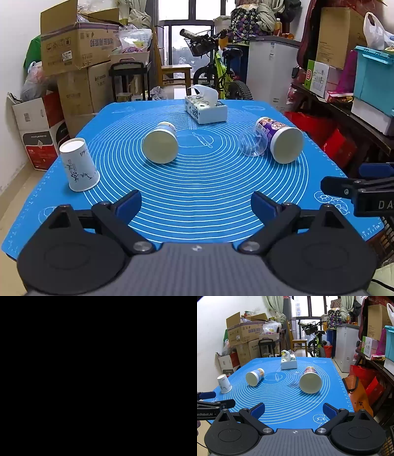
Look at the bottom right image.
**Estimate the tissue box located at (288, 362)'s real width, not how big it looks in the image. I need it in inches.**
Best guess: 3.4 inches.

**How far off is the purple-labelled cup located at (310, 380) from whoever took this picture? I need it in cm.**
Close to 30.7 centimetres.

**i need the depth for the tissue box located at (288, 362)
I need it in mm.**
Approximately 500 millimetres.

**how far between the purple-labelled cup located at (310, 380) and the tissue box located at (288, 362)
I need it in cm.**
Around 23.5 centimetres.

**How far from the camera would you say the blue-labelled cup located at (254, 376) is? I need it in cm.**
It's 36.5 centimetres away.

